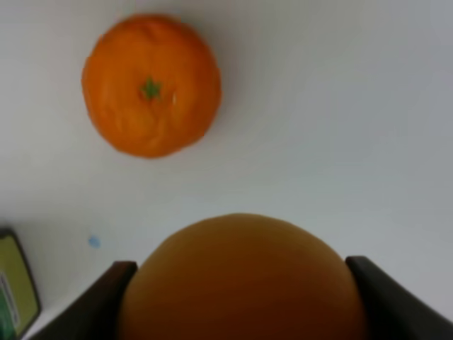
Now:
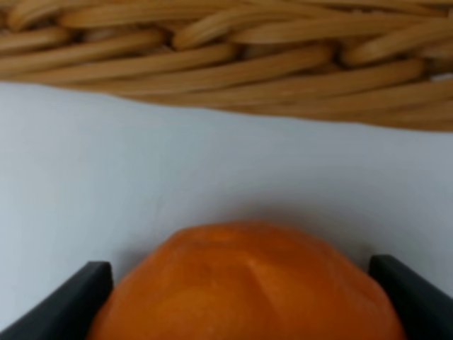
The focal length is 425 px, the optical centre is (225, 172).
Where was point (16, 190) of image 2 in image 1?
[46, 31]
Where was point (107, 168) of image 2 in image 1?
[92, 20]
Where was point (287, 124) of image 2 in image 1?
out of view
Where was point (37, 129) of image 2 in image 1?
out of view
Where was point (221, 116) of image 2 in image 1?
out of view
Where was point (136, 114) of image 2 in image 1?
out of view
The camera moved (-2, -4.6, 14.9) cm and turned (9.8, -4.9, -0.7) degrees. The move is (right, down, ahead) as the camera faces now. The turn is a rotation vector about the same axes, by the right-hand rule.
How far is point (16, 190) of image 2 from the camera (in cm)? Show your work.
In image 1: (46, 31)
Lens distortion: small
With the camera's turn undone = (46, 31) rotated by (-9.8, 4.9, 0.7) degrees = (95, 109)
Parallax in y = 109 - 190 = -81 px
Pixels from centre = 109 - 172 = -63 px
Depth = (focal length * move down - pixels from centre * move ahead) / parallax = (425 * (-4.6) - (-63) * 14.9) / (-81) = (-1955 - (-938.7)) / (-81) = -1016.3 / (-81) = 12.5 cm
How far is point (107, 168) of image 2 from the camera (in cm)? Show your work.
In image 1: (92, 20)
Lens distortion: small
With the camera's turn undone = (92, 20) rotated by (-9.8, 4.9, 0.7) degrees = (137, 99)
Parallax in y = 99 - 168 = -69 px
Pixels from centre = 99 - 172 = -73 px
Depth = (focal length * move down - pixels from centre * move ahead) / parallax = (425 * (-4.6) - (-73) * 14.9) / (-69) = (-1955 - (-1087.7)) / (-69) = -867.3 / (-69) = 12.6 cm
